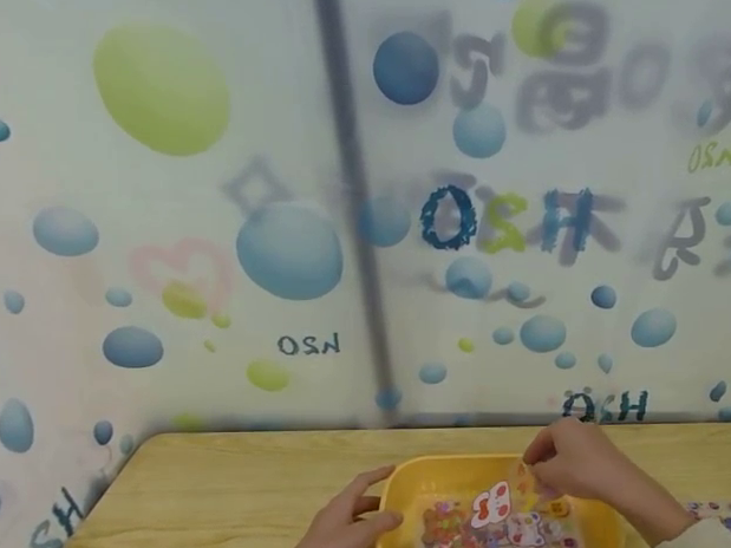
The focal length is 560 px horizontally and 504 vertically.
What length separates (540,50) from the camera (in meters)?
0.553

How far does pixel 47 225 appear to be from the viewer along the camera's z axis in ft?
2.158

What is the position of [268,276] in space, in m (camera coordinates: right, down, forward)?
(-0.110, 0.005, 0.688)

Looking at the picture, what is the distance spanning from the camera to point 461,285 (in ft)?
2.258

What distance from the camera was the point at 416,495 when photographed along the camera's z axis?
61.5 centimetres

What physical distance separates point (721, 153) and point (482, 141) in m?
0.262

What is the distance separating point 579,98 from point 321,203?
11.64 inches

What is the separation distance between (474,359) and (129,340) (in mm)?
429

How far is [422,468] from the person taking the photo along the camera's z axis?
2.013 ft

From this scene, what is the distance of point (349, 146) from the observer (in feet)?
1.967

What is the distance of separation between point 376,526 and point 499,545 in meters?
0.145

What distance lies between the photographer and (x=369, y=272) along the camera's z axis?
0.678 meters

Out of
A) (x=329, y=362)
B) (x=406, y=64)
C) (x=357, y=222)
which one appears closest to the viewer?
(x=406, y=64)

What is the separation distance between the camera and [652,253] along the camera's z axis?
0.621 m

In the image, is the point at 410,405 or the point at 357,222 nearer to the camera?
the point at 357,222

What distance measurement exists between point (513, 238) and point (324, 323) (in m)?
0.260

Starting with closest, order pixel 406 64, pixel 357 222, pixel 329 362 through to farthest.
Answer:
pixel 406 64 → pixel 357 222 → pixel 329 362

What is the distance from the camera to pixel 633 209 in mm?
602

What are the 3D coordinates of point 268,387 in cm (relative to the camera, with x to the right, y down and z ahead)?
(-12.5, 16.6, 75.9)

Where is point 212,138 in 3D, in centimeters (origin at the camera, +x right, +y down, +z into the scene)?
(-15.1, -15.1, 62.0)

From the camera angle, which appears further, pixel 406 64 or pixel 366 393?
pixel 366 393

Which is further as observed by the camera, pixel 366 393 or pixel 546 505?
pixel 366 393

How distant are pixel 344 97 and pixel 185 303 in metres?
0.338
